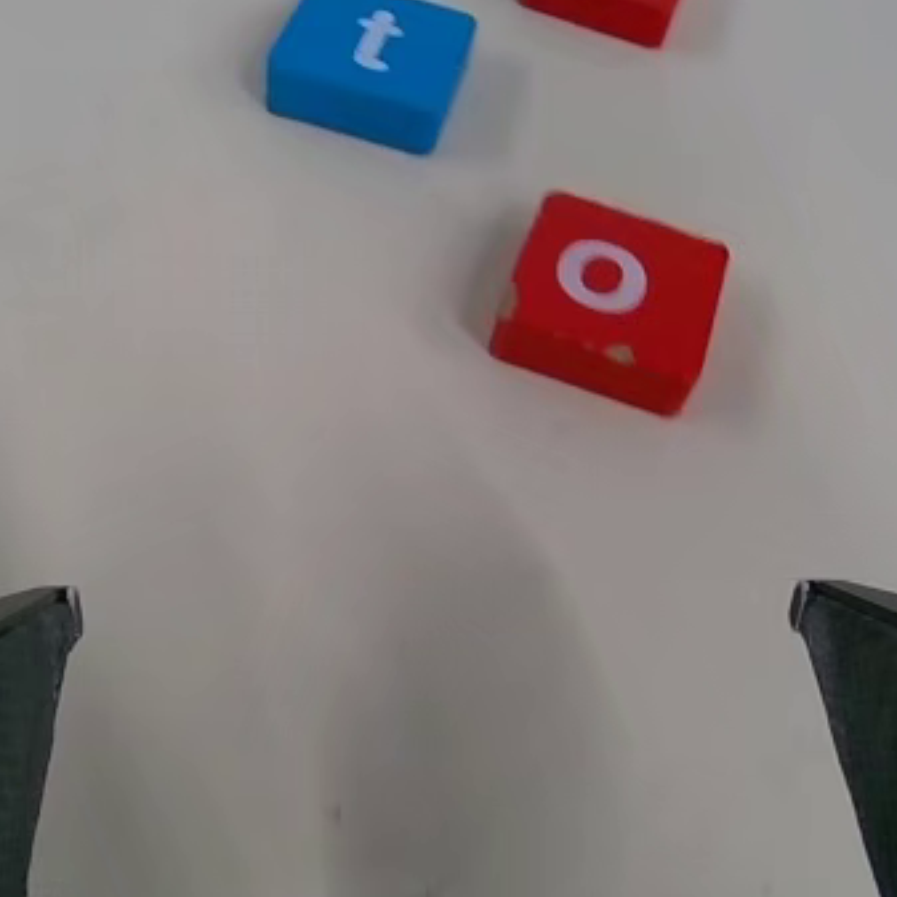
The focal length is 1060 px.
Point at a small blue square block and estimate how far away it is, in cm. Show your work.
Position in the image: (365, 59)
Edge pixels: (280, 37), (457, 86)
Size in pixels = sqrt((457 - 280)^2 + (86 - 37)^2) = 184 px
Real size: about 3.3 cm
Distance from the camera = focal length * real size / size in pixels = 1060 * 3.3 / 184 = 19.0 cm
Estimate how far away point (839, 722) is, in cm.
9.8
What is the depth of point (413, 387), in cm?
16.8
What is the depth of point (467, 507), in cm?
15.8
